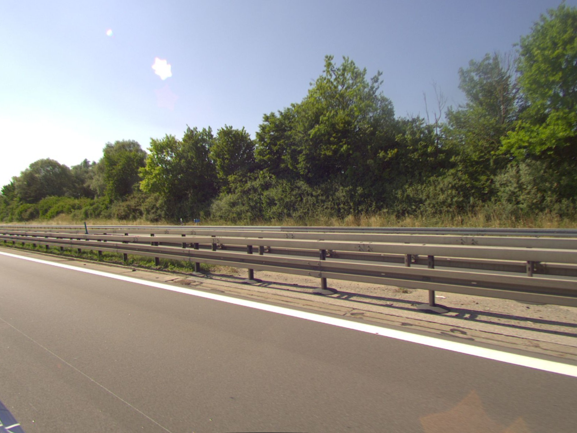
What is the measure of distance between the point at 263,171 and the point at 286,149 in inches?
177

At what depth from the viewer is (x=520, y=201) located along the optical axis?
21.2 metres

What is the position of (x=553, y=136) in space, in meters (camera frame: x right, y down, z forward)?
(13.18, -3.89, 18.74)

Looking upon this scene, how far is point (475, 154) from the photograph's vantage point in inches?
904

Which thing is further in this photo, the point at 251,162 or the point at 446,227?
the point at 251,162

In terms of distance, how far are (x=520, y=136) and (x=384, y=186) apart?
845cm

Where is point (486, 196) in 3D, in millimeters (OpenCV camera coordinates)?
(11785, -1185, 22196)

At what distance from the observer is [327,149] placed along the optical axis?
2878 centimetres

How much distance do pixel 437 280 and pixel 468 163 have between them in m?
20.2

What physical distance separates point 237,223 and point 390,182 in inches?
578

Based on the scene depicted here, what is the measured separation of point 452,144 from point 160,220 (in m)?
33.4

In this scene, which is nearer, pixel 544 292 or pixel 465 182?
pixel 544 292

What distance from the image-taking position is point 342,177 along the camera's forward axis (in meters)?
29.1

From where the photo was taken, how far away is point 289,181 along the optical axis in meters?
31.1

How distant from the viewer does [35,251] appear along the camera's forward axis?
17.6 m

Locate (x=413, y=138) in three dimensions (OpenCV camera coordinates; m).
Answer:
(8.68, -5.28, 25.56)

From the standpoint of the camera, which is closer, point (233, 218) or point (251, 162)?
point (233, 218)

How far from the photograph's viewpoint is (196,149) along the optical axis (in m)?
39.7

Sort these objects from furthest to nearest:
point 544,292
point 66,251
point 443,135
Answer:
point 443,135, point 66,251, point 544,292

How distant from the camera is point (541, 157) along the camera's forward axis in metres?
21.7

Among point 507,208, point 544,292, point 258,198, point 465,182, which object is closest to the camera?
point 544,292

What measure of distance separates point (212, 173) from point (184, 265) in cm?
3216

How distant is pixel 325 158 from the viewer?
28.5 meters
